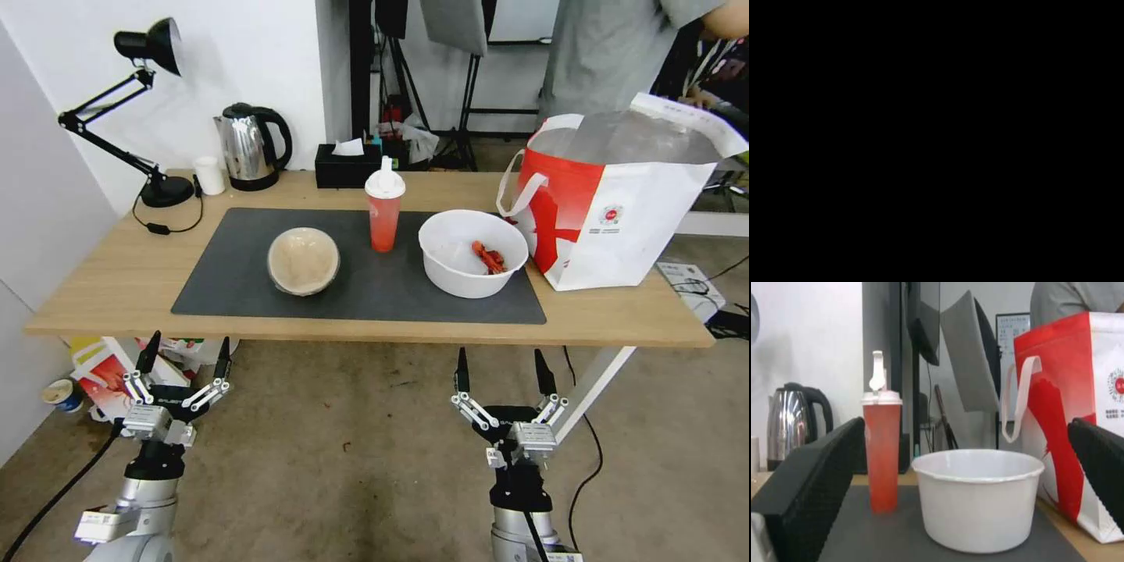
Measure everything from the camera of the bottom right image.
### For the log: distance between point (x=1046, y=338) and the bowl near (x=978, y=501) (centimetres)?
24.1

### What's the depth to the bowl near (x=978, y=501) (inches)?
12.4

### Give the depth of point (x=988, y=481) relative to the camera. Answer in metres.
0.298

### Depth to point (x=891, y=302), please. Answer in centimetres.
103.4

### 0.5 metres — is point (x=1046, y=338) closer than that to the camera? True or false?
true

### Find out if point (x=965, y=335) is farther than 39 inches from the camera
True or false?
true

